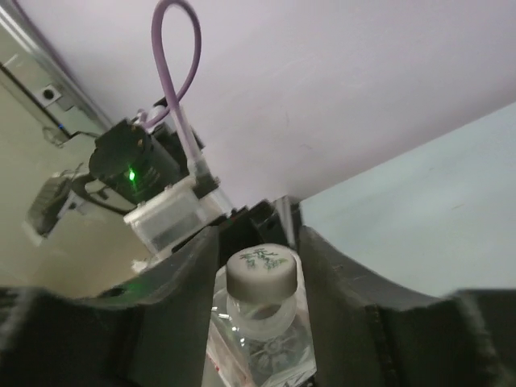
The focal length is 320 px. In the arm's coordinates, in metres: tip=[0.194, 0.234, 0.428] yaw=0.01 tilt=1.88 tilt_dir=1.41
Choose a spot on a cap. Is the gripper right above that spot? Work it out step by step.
Cap: pixel (262, 270)
Where the gripper would land: below the picture
Error right in the picture ~ -0.004 m
Error up in the picture ~ -0.015 m (measured parallel to the ground, though from here the point appears above the landing spot)
Picture right, in the arm's axes = (cos(yaw), sin(yaw)) = (cos(0.01), sin(0.01)) = (1.000, 0.010)
Picture up, in the arm's axes = (-sin(yaw), cos(yaw)) = (-0.010, 1.000)
Move = error right * picture right + error up * picture up = -0.004 * (1.000, 0.010) + (-0.015) * (-0.010, 1.000) = (-0.004, -0.015) m
Goal = tip + move = (0.194, 0.234) + (-0.004, -0.015) = (0.190, 0.219) m
Distance to move = sqrt((-0.004)**2 + (-0.015)**2) = 0.016 m
Lined up (within 0.02 m)? 0.016 < 0.02, so yes
